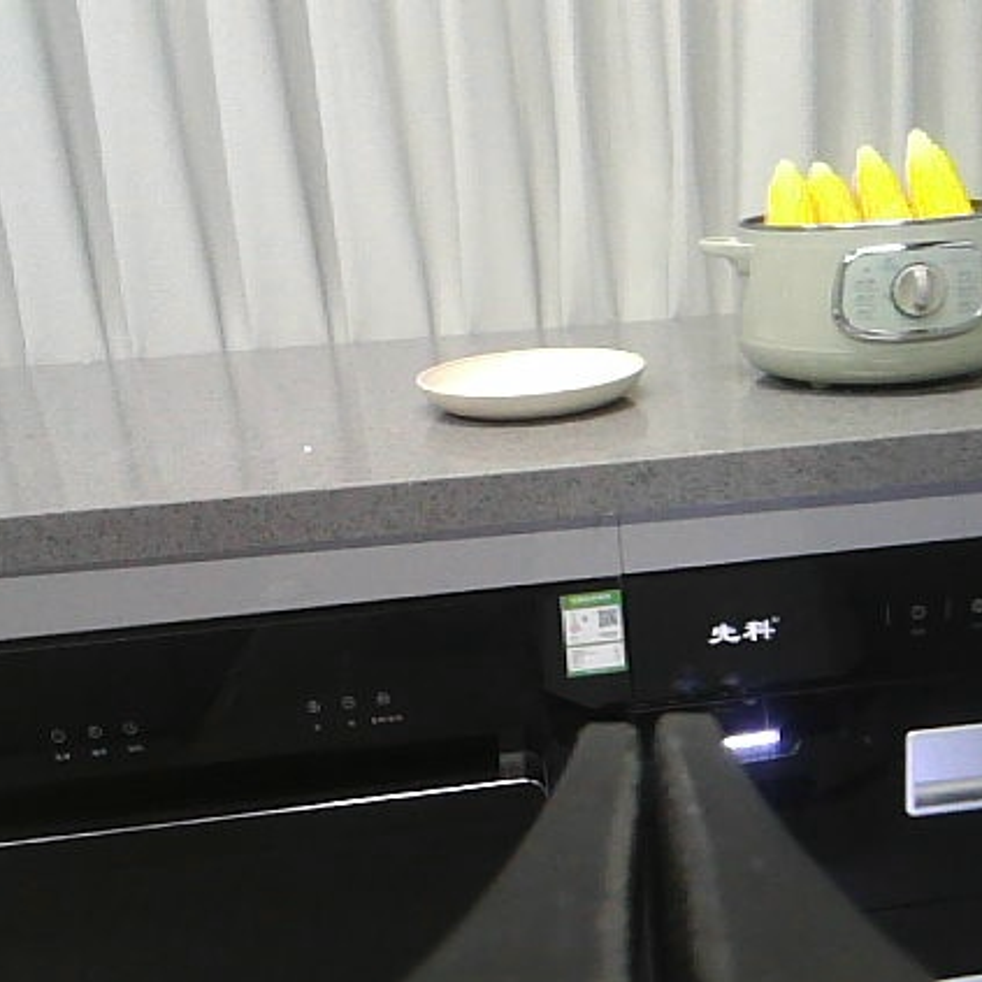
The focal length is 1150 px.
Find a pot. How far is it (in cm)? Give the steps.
Pixel: (883, 300)
Edges: (876, 224), (888, 381)
Size in the image = sqrt((888 - 876)**2 + (381 - 224)**2) = 157 px
Physical size ~ 12.3 cm
Depth = focal length * physical size / size in the image = 1150 * 12.3 / 157 = 90.1 cm
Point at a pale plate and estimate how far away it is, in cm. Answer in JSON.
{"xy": [521, 395], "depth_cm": 90.2}
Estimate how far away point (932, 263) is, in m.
0.882
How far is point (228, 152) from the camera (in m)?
1.303
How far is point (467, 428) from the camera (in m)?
0.919
